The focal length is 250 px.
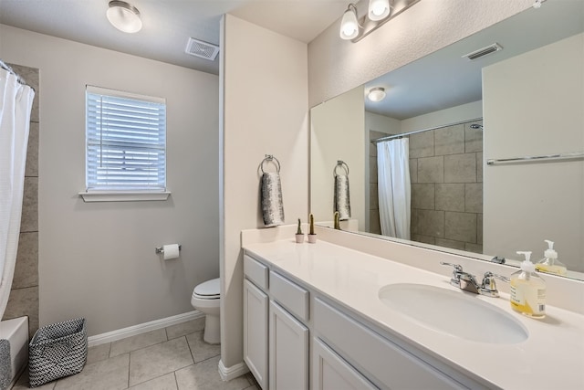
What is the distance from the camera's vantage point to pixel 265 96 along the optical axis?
70.9 inches

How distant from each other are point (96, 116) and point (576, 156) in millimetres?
2873

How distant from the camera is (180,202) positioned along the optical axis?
232cm

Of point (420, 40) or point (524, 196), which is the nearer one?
point (524, 196)

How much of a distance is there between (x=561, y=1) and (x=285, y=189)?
157 cm

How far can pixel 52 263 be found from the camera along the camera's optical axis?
186cm

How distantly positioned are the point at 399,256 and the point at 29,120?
2.61 meters

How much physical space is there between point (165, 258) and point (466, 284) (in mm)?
2199

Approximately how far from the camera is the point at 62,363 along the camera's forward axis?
5.34 feet

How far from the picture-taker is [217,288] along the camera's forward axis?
2.07m

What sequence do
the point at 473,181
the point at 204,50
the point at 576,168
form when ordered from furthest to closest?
the point at 204,50, the point at 473,181, the point at 576,168

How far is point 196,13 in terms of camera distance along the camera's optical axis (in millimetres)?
1615

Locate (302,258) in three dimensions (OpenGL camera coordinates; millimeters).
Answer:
(60, -367, -1408)

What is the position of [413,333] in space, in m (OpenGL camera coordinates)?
(0.33, -0.38, -0.67)

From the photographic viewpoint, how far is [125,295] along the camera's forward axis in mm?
2115

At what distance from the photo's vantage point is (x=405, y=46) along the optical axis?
1334 mm

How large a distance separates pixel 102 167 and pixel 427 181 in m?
2.41

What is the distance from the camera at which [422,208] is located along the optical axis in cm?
131

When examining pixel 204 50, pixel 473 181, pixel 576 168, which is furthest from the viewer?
pixel 204 50

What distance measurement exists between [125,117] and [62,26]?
67cm

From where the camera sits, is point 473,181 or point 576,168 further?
point 473,181

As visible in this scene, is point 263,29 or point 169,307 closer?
point 263,29

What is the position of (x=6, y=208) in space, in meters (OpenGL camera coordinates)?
(-1.70, -0.08, -1.46)
